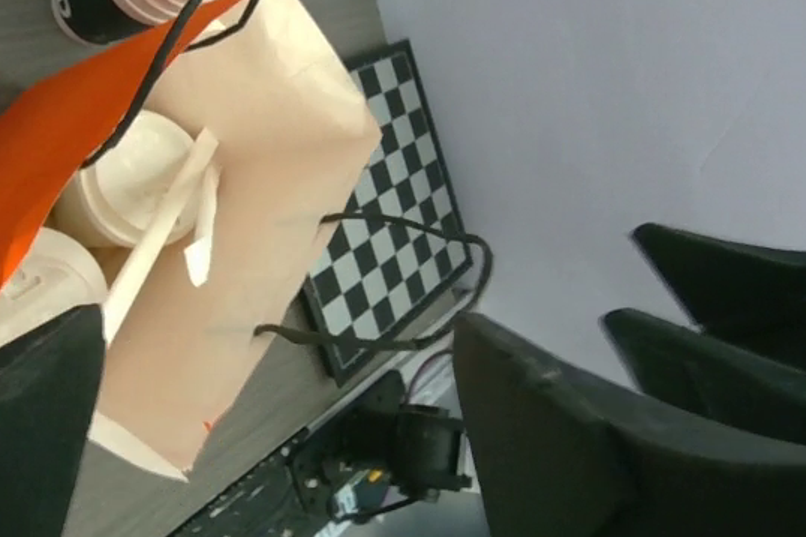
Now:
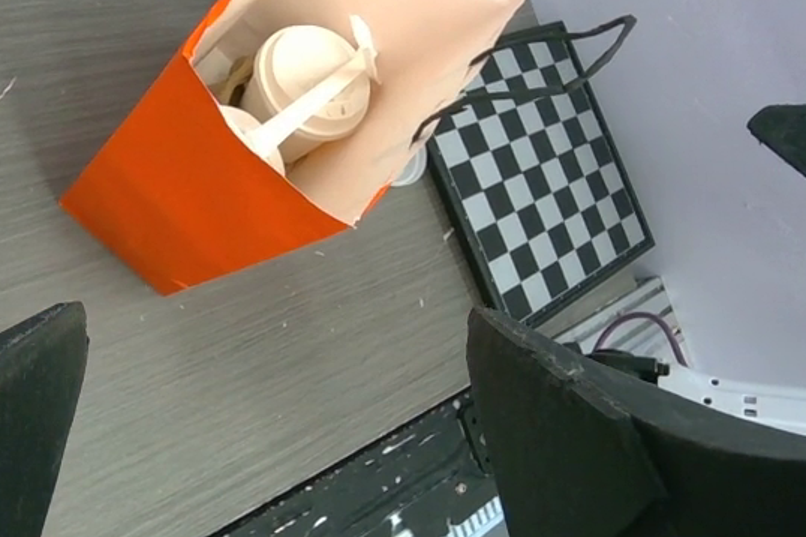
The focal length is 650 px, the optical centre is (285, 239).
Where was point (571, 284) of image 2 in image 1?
[398, 316]
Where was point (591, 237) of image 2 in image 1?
[418, 266]
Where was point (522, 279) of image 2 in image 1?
[353, 319]
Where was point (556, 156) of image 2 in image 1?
[393, 186]
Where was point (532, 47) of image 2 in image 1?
[378, 68]
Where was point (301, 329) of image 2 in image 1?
hidden
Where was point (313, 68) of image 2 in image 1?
[145, 166]
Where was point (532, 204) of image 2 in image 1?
[368, 241]
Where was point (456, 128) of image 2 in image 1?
hidden
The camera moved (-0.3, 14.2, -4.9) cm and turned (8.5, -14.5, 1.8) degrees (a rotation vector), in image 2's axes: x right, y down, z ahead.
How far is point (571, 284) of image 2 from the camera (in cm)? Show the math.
Match in image 1: (398, 316)
Lens distortion: small
With the camera's turn undone = (398, 316) rotated by (-8.5, 14.5, -1.8) degrees = (591, 421)
Shift in y = 421 − 284 = 137 px
Pixels from centre = 421 − 239 = 182 px
Depth = (focal length × move down − pixels from centre × move ahead) / shift = (650 × 14.2 − 182 × (-4.9)) / 137 = (9230 − (-891.8)) / 137 = 10121.8 / 137 = 73.9 cm
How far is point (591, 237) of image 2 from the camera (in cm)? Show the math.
Match in image 1: (418, 266)
Lens distortion: small
With the camera's turn undone = (418, 266) rotated by (-8.5, 14.5, -1.8) degrees = (610, 364)
Shift in y = 364 − 237 = 127 px
Pixels from centre = 364 − 239 = 125 px
Depth = (focal length × move down − pixels from centre × move ahead) / shift = (650 × 14.2 − 125 × (-4.9)) / 127 = (9230 − (-612.5)) / 127 = 9842.5 / 127 = 77.5 cm
